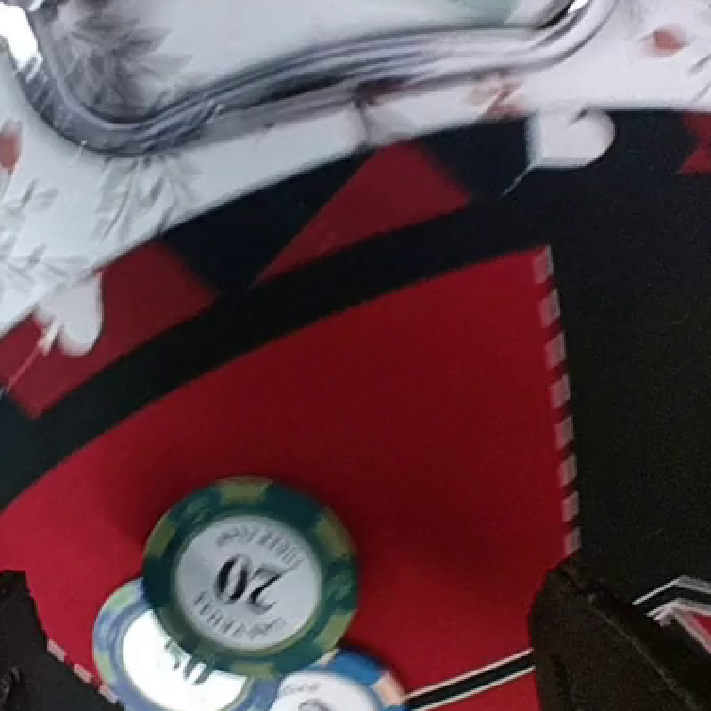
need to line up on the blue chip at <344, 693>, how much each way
1.2 centimetres right, then 3.7 centimetres down

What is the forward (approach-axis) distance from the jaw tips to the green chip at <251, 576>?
1.3 centimetres

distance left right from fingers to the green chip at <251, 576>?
0.6 centimetres left

